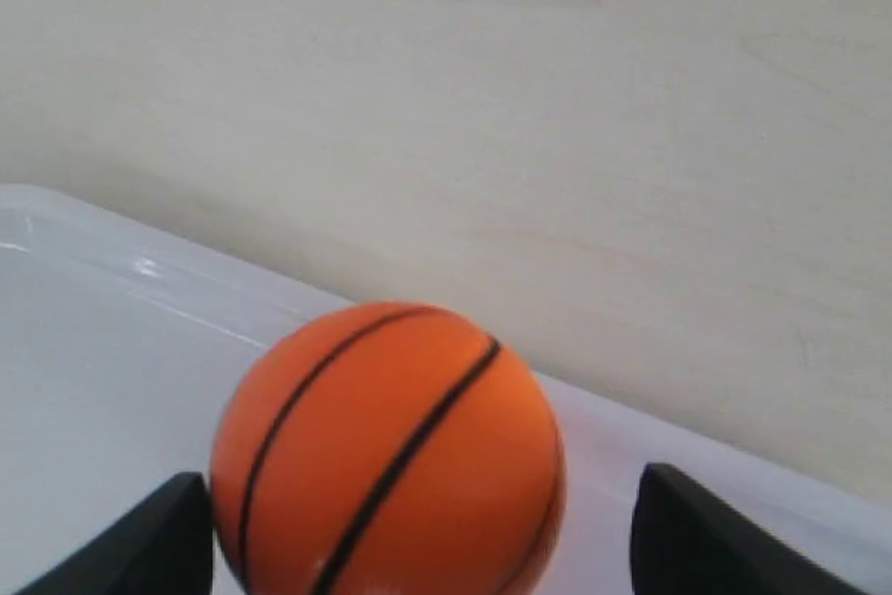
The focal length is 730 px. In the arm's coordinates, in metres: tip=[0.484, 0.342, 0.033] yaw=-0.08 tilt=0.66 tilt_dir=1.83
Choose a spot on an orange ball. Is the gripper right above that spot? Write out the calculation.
Orange ball: pixel (391, 484)
Going straight down, the gripper lands at: (421, 521)
Error right in the image ≈ 0.004 m
Error up in the image ≈ 0.005 m
Image right, in the arm's axes = (cos(yaw), sin(yaw)) = (cos(-0.08), sin(-0.08)) = (0.997, -0.080)
Image up, in the arm's axes = (-sin(yaw), cos(yaw)) = (0.080, 0.997)
Move = error right · image right + error up · image up = 0.004 · (0.997, -0.080) + 0.005 · (0.080, 0.997) = (0.004, 0.005) m
Goal = tip + move = (0.484, 0.342) + (0.004, 0.005) = (0.488, 0.347) m
Length of the move = √(0.004² + 0.005²) = 0.006 m
Lined up (within 0.02 m)? 0.006 < 0.02, so yes
